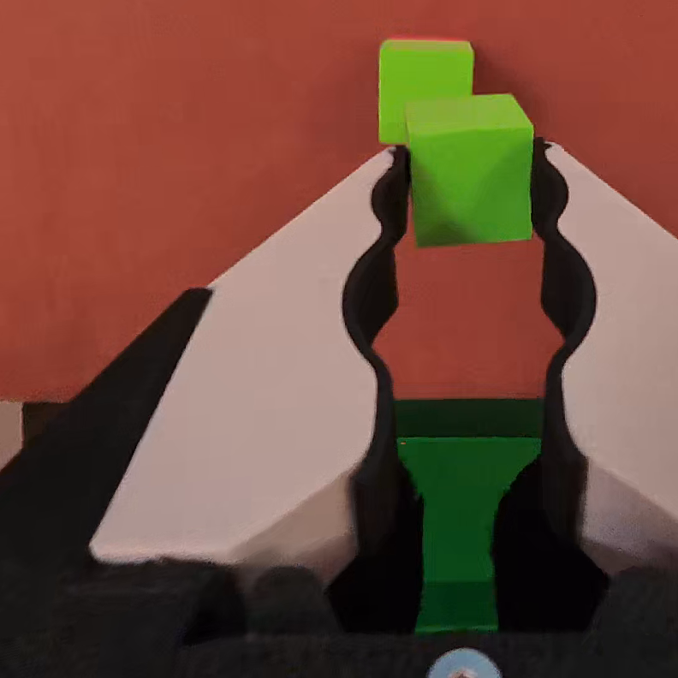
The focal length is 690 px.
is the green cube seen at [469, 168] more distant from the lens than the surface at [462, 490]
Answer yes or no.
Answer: No.
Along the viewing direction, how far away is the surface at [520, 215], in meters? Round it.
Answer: That's 0.13 meters.
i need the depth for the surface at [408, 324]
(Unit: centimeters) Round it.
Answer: It's about 27 centimeters away.
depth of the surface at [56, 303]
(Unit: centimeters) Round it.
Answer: Around 27 centimeters.
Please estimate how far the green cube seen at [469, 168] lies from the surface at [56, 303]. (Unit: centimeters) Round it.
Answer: They're about 19 centimeters apart.
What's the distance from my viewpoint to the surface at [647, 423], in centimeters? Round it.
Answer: Maybe 7 centimeters.
